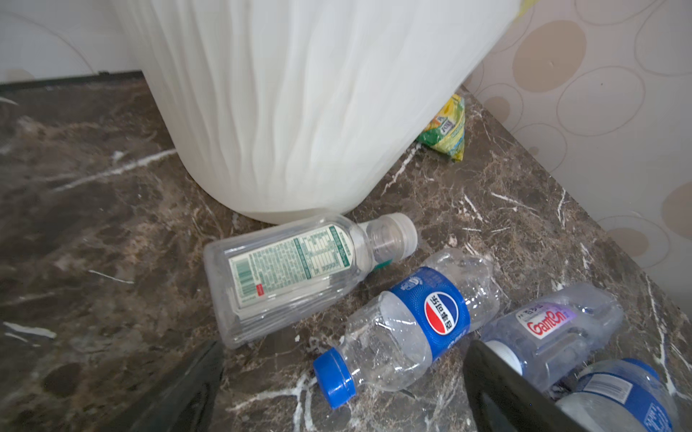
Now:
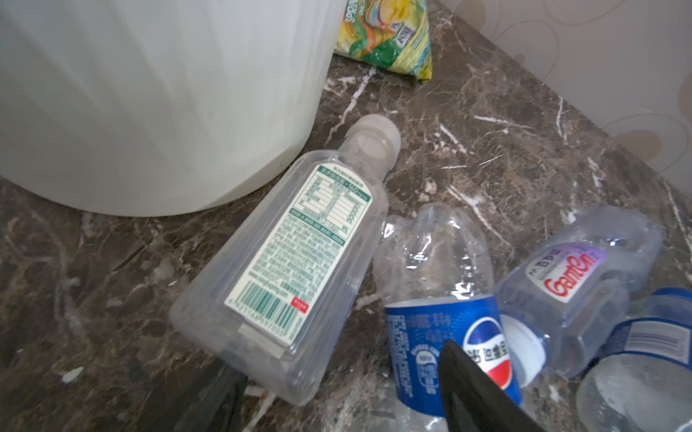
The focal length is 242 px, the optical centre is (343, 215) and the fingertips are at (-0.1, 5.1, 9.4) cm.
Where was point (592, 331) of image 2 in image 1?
[556, 362]
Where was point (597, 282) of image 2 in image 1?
[565, 332]
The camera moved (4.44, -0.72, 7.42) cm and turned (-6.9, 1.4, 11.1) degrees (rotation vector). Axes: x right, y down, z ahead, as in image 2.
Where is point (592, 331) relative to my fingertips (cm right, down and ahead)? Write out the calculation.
Same point in image 1: (556, 362)
Lens distortion: small, but non-square pixels can throw off triangulation
Depth: about 13.0 cm
Right of the camera: about 13.4 cm
Down from the camera: about 5.8 cm
From the fingertips = (right, down, depth) - fingertips = (13.4, 5.8, 13.0) - (-0.1, 5.1, 9.4) = (13.5, 0.7, 3.6) cm
Between the fingers? no
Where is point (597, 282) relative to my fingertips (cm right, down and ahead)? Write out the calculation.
Same point in image 1: (565, 332)
Lens distortion: small
Corrected for the turn = (565, 332) rotated by (6.9, -1.4, -11.1) degrees = (561, 255)
Shift in x = 561 - 597 = -36 px
Pixels from centre = 561 - 343 = 218 px
Depth = (focal length * move right - pixels from centre * move ahead) / shift = (242 * 4.44 - 218 * 7.42) / (-36) = (1074.48 - 1617.56) / (-36) = -543.08 / (-36) = 15.1 cm
Right of the camera: about 15.9 cm
Down from the camera: about 3.9 cm
From the fingertips = (right, down, depth) - fingertips = (15.9, 3.9, 15.1) - (-0.1, 5.1, 9.4) = (16.0, -1.2, 5.7) cm
Between the fingers? no
